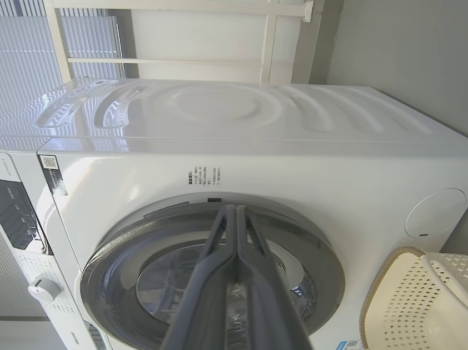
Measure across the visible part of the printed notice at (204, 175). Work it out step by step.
Real span ≈ 4.7 cm
Edge pixels: (188, 175), (222, 175)
Apparent span = 222 - 188 = 34 px
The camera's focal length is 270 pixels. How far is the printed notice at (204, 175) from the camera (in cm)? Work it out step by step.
Distance from the camera = focal length · real span / apparent span = 270 · 4.7 / 34 = 37.3 cm
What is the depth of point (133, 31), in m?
1.012
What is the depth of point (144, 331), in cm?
54.8
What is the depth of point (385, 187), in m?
0.399
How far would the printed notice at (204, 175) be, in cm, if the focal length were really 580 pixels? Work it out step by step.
Distance from the camera = focal length · real span / apparent span = 580 · 4.7 / 34 = 80.2 cm
